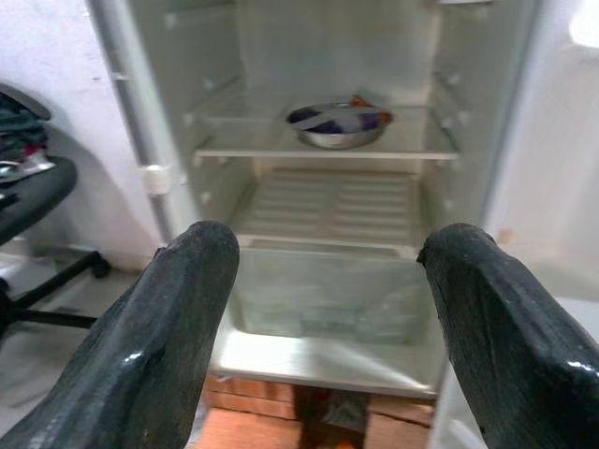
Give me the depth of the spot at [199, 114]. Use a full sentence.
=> The spot at [199, 114] appears at a camera distance of 56.0 centimetres.
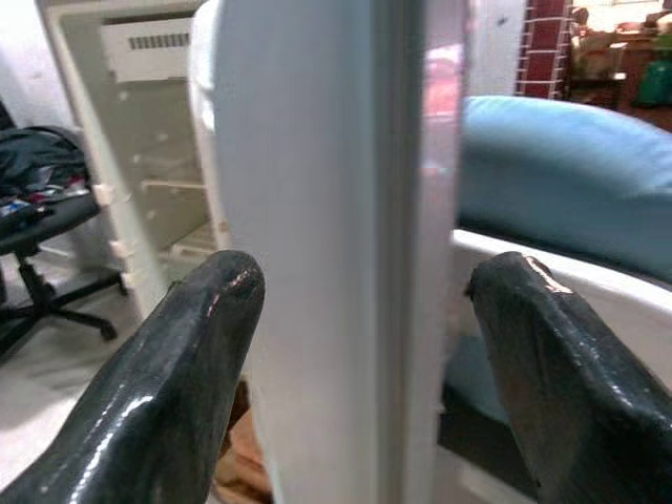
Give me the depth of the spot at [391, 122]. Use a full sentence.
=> The spot at [391, 122] appears at a camera distance of 16.6 centimetres.
